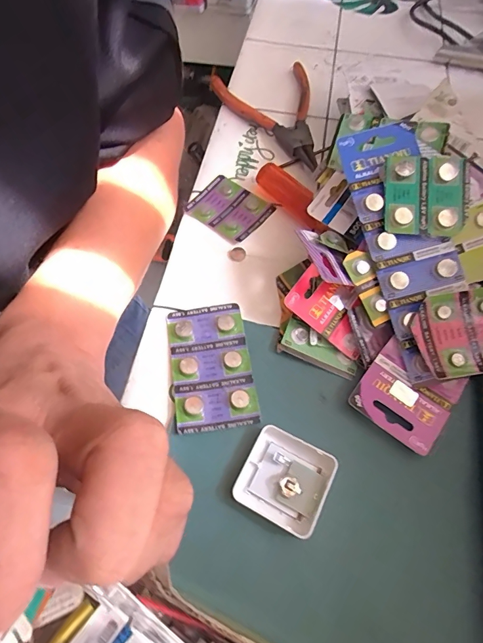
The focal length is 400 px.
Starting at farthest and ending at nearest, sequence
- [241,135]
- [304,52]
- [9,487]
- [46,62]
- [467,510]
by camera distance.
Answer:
[304,52], [241,135], [467,510], [46,62], [9,487]

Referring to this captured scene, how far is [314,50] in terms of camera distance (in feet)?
1.38

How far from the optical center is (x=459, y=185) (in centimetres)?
24.7

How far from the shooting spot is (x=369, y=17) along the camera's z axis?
1.521ft

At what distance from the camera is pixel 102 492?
0.09 meters

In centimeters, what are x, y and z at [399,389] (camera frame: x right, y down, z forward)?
(9.5, 4.1, 24.6)

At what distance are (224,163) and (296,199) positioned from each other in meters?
0.08

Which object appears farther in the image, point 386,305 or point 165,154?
point 165,154

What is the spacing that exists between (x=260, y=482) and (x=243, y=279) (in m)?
0.14

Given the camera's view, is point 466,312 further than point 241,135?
No

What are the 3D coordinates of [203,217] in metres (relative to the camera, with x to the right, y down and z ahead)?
(-0.030, -0.082, 0.315)

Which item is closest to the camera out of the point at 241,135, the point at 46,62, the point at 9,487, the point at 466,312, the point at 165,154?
the point at 9,487

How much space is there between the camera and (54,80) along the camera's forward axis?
0.17 m

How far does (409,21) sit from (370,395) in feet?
1.49

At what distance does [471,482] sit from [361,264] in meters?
0.14

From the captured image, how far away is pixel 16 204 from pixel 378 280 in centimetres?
20.6

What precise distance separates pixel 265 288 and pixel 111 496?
21.5 cm

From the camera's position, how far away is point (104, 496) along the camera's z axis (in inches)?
3.58

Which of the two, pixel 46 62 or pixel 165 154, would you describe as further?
pixel 165 154

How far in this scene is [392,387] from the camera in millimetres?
245

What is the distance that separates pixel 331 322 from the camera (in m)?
0.26

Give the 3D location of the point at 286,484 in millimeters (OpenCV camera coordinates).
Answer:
(24, 88, 221)

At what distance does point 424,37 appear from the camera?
436 millimetres
